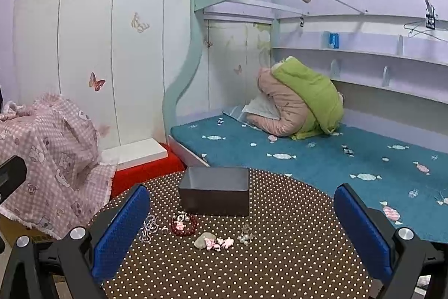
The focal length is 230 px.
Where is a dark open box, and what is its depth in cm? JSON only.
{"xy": [216, 190], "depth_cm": 43.4}
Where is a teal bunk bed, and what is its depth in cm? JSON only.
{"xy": [316, 162], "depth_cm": 124.9}
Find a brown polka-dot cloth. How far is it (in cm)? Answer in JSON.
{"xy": [242, 296], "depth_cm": 26.7}
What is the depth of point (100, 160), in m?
1.264
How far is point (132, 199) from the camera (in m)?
0.091
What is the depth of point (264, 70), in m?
1.760
